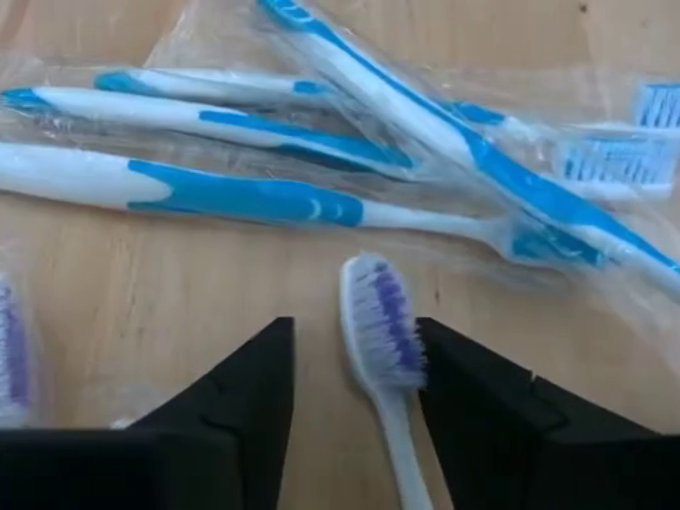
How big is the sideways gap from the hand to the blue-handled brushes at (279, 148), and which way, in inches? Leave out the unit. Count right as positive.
-0.7

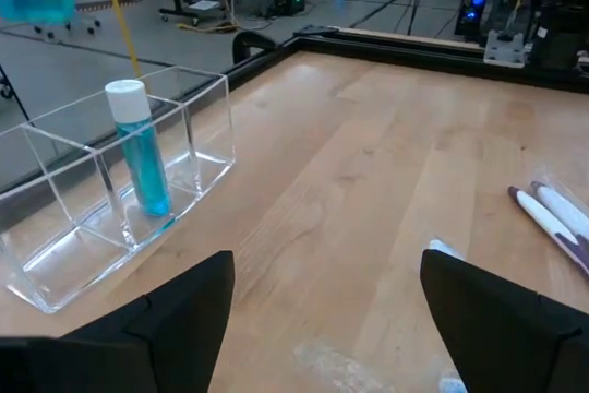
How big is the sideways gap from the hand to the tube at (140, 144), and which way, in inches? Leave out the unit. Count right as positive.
-4.2

